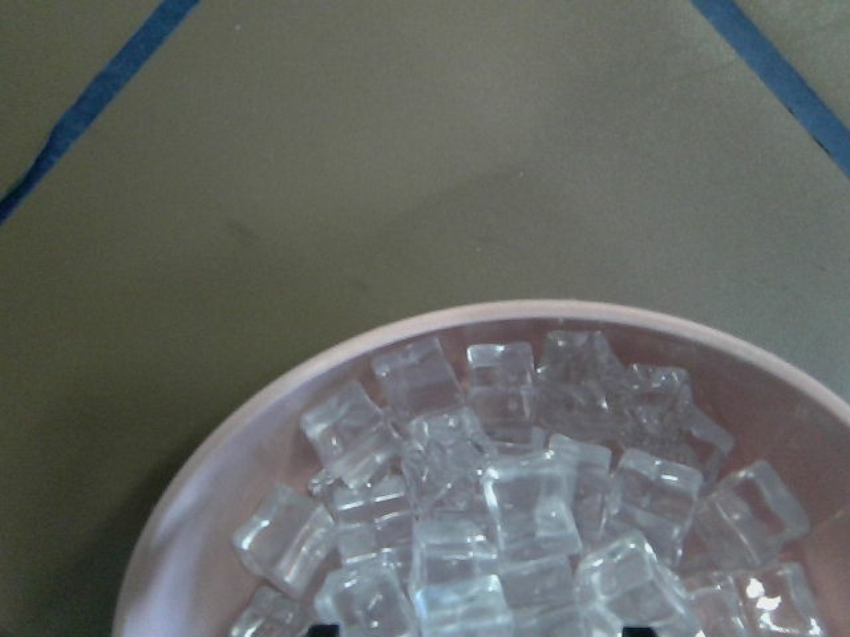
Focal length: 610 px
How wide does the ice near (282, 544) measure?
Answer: 0.026 meters.
